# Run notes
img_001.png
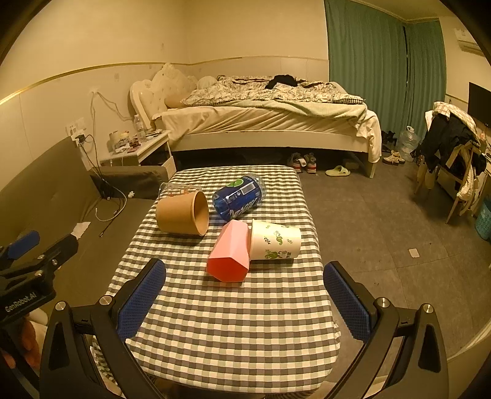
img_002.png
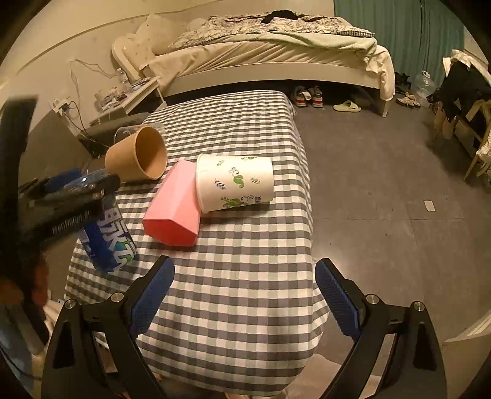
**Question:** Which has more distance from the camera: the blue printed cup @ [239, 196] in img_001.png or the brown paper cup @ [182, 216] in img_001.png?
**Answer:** the blue printed cup

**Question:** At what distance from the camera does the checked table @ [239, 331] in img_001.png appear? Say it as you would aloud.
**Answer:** nine inches

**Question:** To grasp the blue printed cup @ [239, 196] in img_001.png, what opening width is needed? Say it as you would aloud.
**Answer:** three inches

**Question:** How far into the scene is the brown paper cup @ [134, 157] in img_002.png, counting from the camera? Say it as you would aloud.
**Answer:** nine inches

